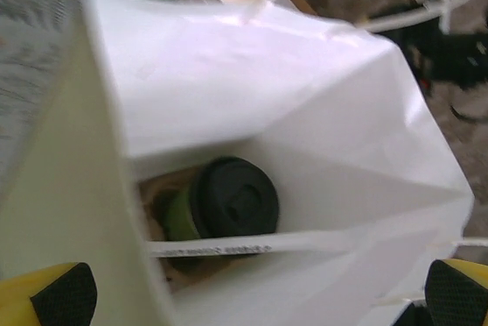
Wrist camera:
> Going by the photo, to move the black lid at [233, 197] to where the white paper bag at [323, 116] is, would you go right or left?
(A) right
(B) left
(A) right
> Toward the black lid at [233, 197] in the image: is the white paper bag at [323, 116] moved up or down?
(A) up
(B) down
(B) down
